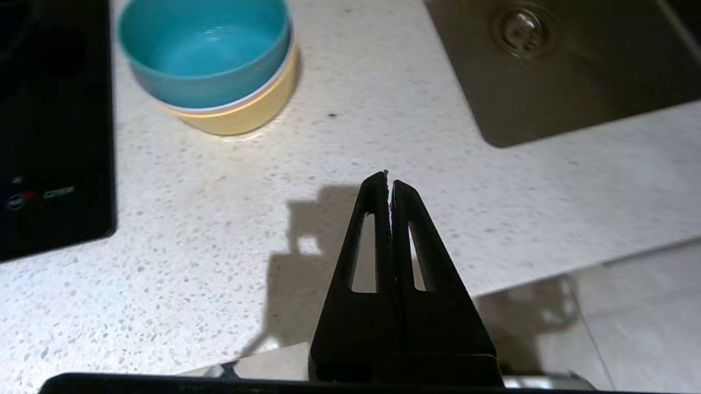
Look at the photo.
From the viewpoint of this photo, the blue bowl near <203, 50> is 29.8 cm away.
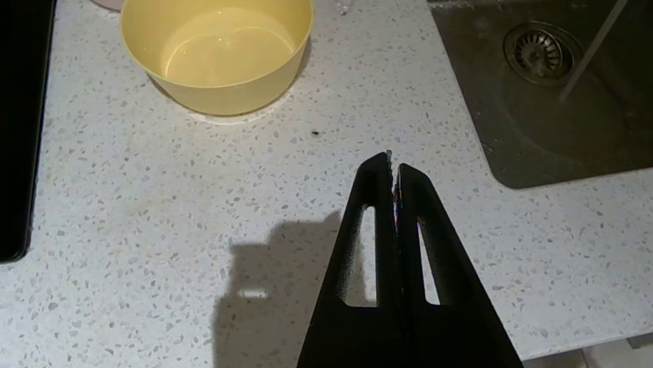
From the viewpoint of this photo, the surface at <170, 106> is 31.7 cm away.
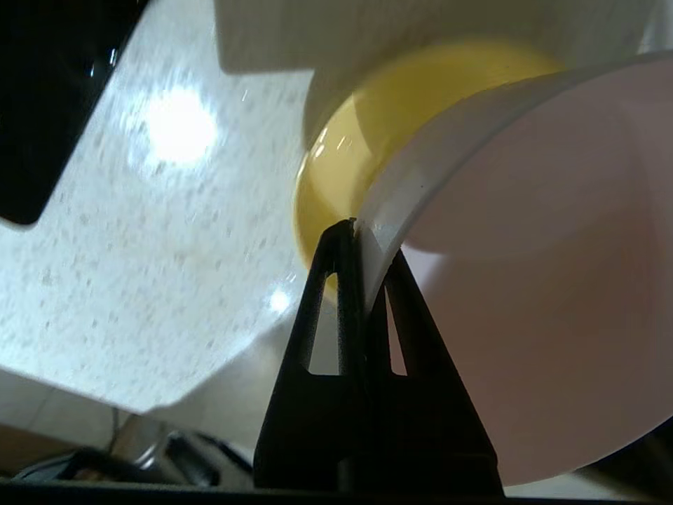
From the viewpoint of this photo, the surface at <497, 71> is 20.8 cm away.
